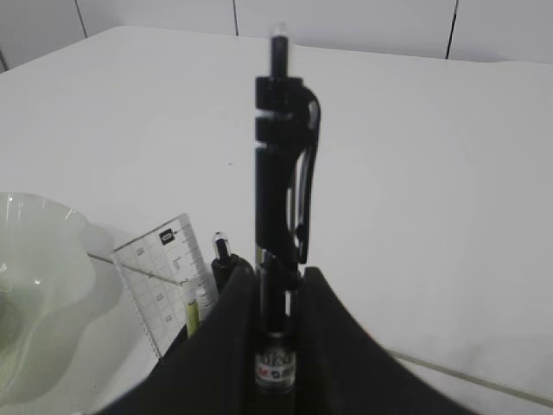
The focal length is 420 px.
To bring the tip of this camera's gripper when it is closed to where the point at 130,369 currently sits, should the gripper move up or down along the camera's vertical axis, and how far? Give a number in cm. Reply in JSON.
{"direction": "down", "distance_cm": 9.0}

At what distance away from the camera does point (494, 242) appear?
354 millimetres

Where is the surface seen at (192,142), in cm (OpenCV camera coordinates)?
(-10.4, -6.0, 51.5)

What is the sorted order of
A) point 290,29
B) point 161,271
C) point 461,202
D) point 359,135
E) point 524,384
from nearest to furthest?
point 161,271, point 524,384, point 461,202, point 359,135, point 290,29

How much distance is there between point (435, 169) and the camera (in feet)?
1.455

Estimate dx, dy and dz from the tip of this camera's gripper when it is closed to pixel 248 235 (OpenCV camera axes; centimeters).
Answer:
(-2.5, 1.4, 25.4)

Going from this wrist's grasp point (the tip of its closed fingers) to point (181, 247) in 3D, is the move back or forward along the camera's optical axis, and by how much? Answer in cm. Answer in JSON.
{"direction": "forward", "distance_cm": 3.5}

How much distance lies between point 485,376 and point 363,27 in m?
0.623

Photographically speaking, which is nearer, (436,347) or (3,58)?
(436,347)

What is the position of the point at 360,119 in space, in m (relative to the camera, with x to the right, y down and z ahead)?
(0.106, -0.091, 0.542)

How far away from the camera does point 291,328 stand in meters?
0.108

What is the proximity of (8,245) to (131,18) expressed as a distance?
0.751 m

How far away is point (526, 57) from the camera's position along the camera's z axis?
66.6cm

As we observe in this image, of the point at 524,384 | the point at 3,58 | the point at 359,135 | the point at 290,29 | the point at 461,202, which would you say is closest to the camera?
the point at 524,384

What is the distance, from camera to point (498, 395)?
0.252 m

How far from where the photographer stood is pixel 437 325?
0.961ft

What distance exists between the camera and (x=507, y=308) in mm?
302

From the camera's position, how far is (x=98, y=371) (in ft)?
0.911

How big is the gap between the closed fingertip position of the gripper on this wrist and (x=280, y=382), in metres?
0.026

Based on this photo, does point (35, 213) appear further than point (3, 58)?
No

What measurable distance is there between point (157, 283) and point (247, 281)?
0.059m

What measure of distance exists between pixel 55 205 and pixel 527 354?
0.352 meters

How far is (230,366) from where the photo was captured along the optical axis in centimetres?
7.3

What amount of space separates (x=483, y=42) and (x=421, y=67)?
0.351 ft

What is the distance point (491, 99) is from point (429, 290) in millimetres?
361

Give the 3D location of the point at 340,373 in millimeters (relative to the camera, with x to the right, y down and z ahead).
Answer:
(10, 30, 69)

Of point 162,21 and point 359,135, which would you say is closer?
point 359,135
